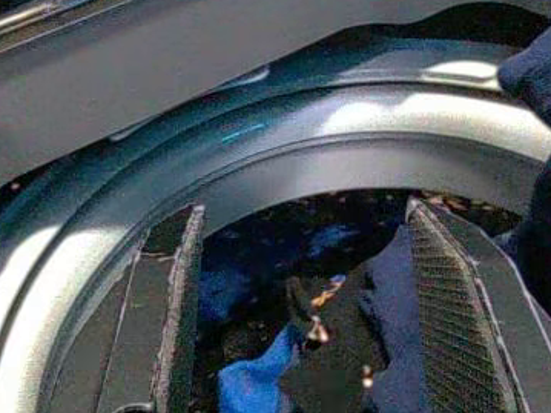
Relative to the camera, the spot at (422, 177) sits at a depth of 45.4 centimeters.
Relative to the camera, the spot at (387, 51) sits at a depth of 41.1 centimeters.
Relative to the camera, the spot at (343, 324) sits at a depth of 40.8 centimeters.
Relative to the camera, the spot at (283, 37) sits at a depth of 34.0 centimeters.
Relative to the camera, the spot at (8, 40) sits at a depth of 26.7 centimeters.
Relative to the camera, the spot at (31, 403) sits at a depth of 30.8 centimeters.
